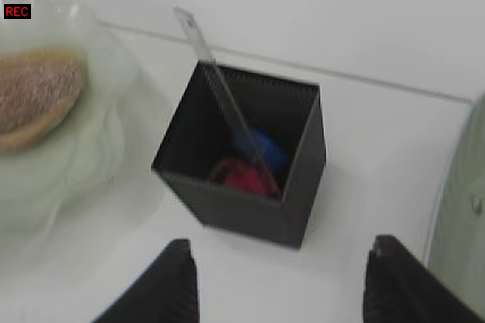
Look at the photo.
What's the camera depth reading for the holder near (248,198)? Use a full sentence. From the lens, the holder near (248,198) is about 28.4 centimeters away.
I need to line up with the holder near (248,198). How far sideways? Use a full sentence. The horizontal offset in the image from the tool tip to the holder near (248,198) is 1.2 centimeters left.
